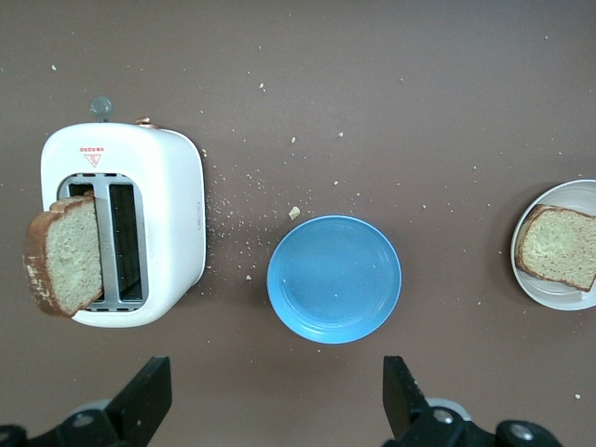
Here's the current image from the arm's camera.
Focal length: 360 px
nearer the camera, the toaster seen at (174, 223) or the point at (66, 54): The toaster seen at (174, 223)
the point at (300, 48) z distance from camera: 494 mm
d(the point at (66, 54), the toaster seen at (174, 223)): 312 mm
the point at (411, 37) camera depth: 493 mm
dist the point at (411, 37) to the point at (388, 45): 32 mm
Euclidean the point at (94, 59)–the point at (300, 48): 284 mm
